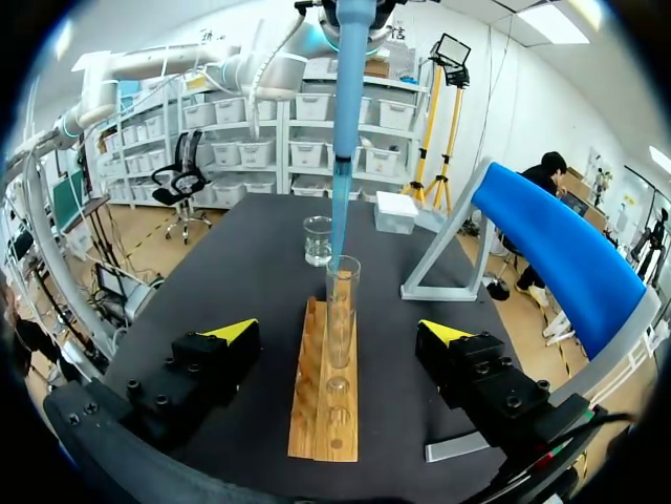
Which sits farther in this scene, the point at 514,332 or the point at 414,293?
the point at 514,332

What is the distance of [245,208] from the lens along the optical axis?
63.8cm

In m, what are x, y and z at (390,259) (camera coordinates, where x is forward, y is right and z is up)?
(0.482, 0.112, -0.032)

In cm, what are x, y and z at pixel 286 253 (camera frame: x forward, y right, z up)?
(47.2, -11.6, -1.8)

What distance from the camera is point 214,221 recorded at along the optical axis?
2.003 metres

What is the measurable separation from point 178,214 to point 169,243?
60.9 centimetres

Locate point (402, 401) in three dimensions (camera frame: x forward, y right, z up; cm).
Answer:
(22.6, 8.0, -20.2)

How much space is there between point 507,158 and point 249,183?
9.719 feet

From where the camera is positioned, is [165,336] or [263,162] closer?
[165,336]

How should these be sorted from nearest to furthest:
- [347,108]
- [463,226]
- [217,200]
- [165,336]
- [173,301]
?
[347,108] → [165,336] → [173,301] → [217,200] → [463,226]

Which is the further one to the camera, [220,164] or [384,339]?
[220,164]

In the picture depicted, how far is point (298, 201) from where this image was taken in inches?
27.62

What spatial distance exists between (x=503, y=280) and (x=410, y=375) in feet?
6.265

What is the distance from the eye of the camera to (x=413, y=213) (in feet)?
1.795

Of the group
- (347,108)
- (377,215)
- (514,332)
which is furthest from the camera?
(514,332)

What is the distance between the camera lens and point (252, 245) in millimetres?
486

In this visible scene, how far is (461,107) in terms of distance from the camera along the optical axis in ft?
5.730

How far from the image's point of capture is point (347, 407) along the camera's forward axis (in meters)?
0.155

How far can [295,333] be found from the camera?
1.017ft

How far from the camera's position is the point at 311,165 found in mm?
1819

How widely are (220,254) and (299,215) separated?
0.832 feet

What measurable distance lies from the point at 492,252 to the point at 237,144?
107.28 inches

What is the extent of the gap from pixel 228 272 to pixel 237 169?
1.783 m
